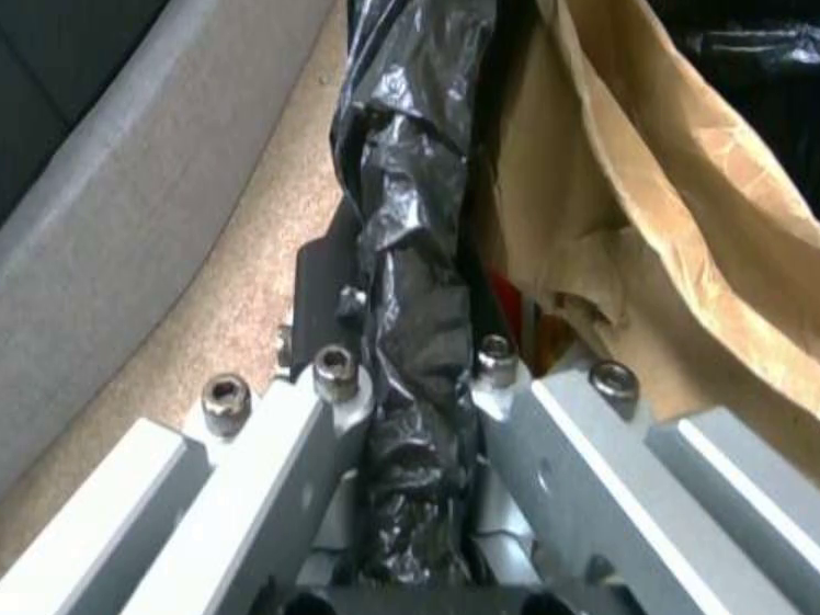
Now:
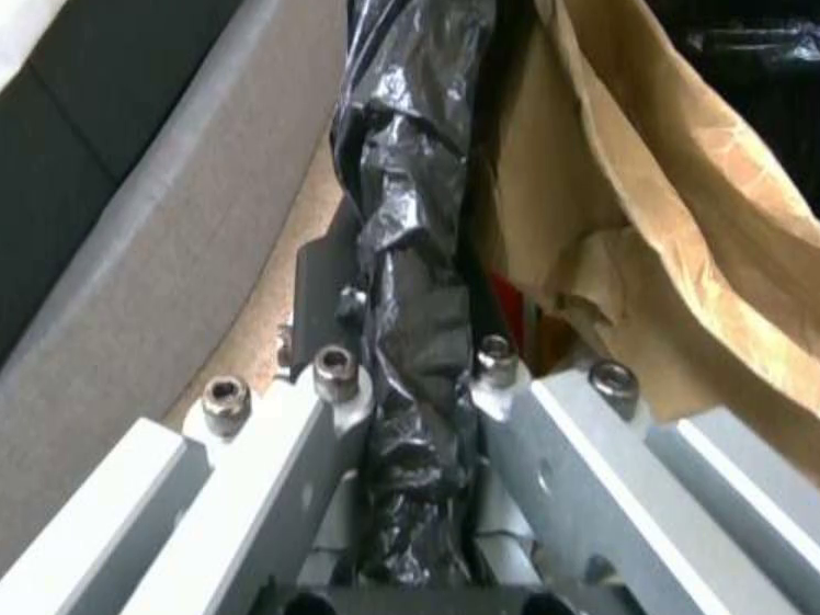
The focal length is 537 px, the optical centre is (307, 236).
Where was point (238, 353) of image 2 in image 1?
[195, 312]
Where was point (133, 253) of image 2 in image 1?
[85, 202]
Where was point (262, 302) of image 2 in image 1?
[223, 260]
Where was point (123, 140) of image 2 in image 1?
[77, 80]
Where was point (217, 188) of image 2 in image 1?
[178, 139]
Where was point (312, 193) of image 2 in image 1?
[279, 153]
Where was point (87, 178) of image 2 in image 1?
[36, 117]
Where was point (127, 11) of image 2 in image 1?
out of view
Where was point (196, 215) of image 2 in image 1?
[155, 166]
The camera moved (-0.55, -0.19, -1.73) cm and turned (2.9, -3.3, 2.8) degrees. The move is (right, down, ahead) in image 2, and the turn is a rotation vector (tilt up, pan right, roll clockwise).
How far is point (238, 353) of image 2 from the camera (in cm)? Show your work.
Same point in image 1: (195, 312)
Lens distortion: small, but non-square pixels can throw off triangulation
Estimated depth ≈ 58.7 cm
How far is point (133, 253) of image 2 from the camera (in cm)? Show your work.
Same point in image 1: (85, 202)
Lens distortion: small
Without the rotation = (85, 202) rotated by (-2.9, 3.3, -2.8) degrees = (120, 240)
Parallax in x = 120 − 133 = -13 px
Pixels from centre = 120 − 307 = -187 px
Depth = (focal length × move right − pixels from centre × move ahead) / parallax = (537 × (-0.55) − (-187) × (-1.73)) / (-13) = (-295.35 − 323.51) / (-13) = -618.86 / (-13) = 47.6 cm
